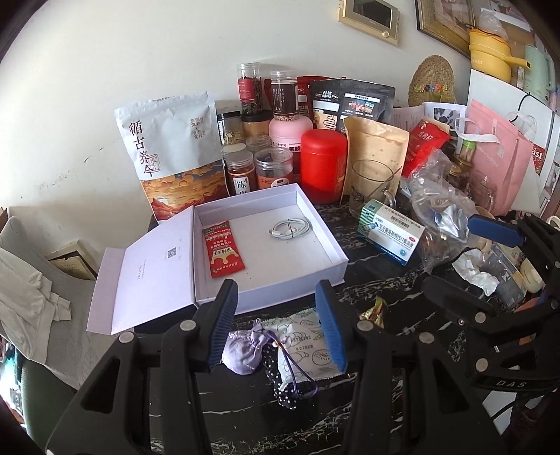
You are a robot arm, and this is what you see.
Find a lilac pouch. Give the pixel, then the depth in centimetres.
<242, 354>, 22.3 cm
Please estimate how far point <313, 183> lies from the blue-white medicine box at <390, 233>. Reply in plain English.
Best guess: 19.9 cm.
Checking: how far is the box lid from my camera right now? Reply in plain English.
32.7 cm from the camera.
Find a crumpled gold-brown wrapper and give the pixel.
<375, 308>
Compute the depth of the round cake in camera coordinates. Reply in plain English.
There isn't a round cake in this view.
